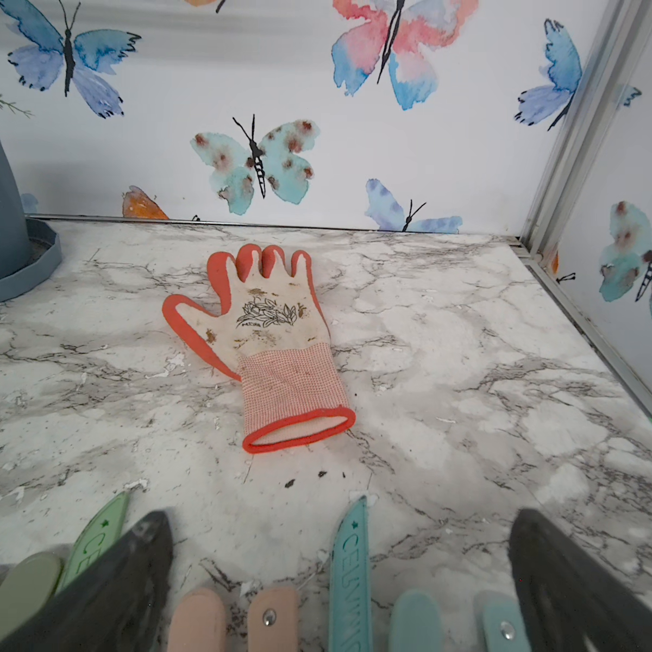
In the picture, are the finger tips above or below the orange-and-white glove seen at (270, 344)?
Below.

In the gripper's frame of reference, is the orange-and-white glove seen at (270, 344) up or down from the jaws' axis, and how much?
45 millimeters down.

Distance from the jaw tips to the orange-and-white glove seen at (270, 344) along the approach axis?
~171 millimeters.

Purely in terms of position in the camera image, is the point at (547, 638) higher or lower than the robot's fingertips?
Lower.

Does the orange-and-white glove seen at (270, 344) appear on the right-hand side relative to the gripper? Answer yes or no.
No.

